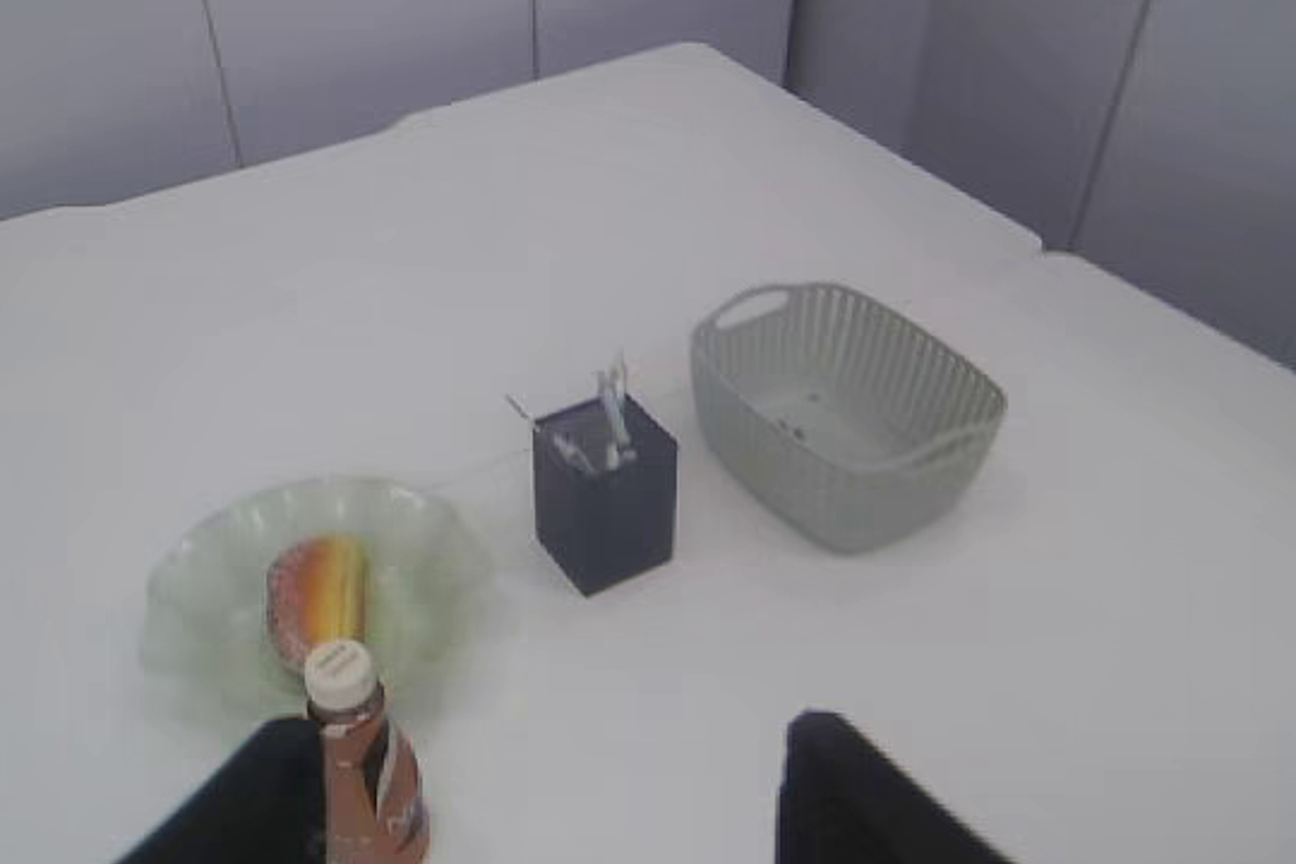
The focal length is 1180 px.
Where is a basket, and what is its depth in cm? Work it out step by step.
Position in the image: (855, 426)
Edge pixels: (702, 324), (958, 494)
Size in pixels = sqrt((958 - 702)^2 + (494 - 324)^2) = 307 px
Actual size ≈ 22.2 cm
Distance = focal length * actual size / size in pixels = 1180 * 22.2 / 307 = 85.3 cm
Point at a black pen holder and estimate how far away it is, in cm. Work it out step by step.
Position in the image: (606, 517)
Edge pixels: (604, 416), (604, 586)
Size in pixels = 586 - 416 = 170 px
Actual size ≈ 11.5 cm
Distance = focal length * actual size / size in pixels = 1180 * 11.5 / 170 = 79.8 cm
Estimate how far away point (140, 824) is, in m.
0.684
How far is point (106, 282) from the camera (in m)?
1.119
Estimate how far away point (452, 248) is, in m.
1.143
